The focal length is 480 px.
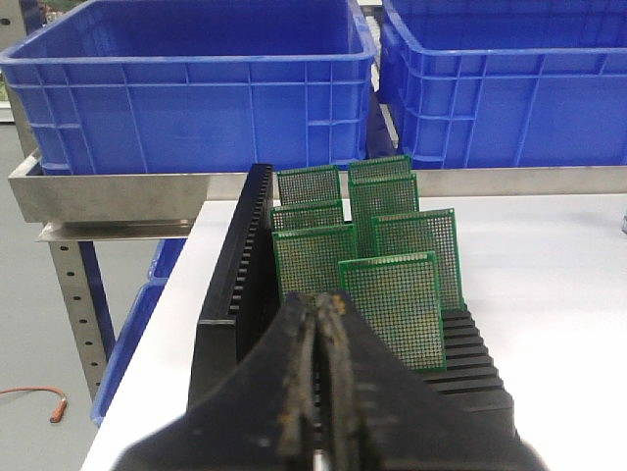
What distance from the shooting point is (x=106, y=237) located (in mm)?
650

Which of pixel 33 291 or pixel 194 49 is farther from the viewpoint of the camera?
pixel 33 291

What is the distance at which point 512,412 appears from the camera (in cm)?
27.7

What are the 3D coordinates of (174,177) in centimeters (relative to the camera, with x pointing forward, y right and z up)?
(60.2, -17.4, 4.6)

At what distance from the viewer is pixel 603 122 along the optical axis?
0.59m

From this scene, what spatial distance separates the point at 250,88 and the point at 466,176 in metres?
0.29

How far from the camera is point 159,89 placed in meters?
0.55

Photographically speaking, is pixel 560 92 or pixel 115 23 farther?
pixel 115 23

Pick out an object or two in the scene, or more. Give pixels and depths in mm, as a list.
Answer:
- green circuit boards (397, 304): 303 mm

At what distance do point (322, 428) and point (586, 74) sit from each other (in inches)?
22.41

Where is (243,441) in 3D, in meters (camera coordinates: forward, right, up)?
(0.059, -0.009, -0.028)

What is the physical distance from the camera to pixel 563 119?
583mm

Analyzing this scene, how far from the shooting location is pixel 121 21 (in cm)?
79.3

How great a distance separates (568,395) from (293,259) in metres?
0.21

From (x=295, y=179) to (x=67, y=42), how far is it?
43.7 centimetres

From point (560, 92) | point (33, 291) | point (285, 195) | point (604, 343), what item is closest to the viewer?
point (604, 343)

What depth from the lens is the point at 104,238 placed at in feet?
2.13

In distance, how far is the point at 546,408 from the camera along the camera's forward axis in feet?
1.04
